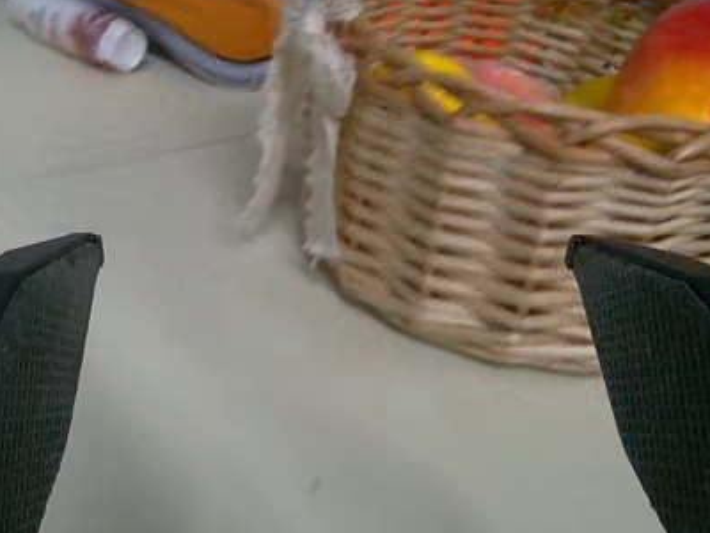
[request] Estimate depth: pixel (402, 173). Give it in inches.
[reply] About 9.6 inches
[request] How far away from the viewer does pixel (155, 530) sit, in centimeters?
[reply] About 18.4 centimeters
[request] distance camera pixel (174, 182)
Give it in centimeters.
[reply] About 34.4 centimeters
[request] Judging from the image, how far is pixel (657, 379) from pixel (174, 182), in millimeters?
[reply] About 292 millimeters
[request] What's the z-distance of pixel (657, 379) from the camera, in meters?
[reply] About 0.087 meters
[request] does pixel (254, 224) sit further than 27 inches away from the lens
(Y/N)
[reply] N
